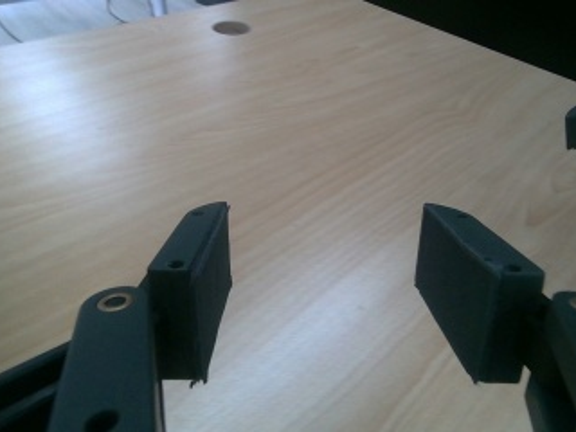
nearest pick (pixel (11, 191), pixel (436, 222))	pixel (436, 222)
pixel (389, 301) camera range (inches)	9
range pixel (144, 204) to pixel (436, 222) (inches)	9
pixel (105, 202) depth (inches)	10
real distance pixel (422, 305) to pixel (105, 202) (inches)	8
